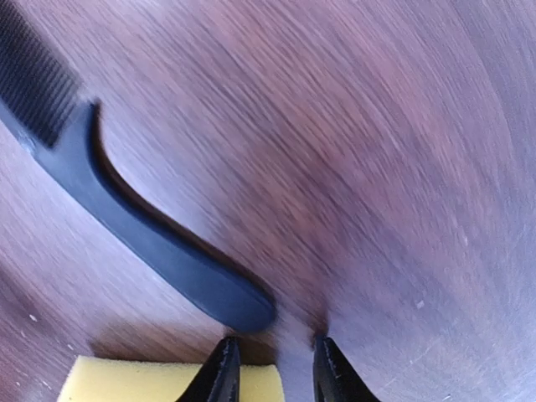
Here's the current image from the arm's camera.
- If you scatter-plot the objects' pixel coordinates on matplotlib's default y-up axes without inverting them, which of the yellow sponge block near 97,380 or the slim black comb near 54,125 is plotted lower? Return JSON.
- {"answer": "the slim black comb"}
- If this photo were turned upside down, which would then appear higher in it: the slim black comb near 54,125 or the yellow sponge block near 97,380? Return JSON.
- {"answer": "the yellow sponge block"}
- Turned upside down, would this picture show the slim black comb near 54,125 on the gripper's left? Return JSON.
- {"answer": "no"}
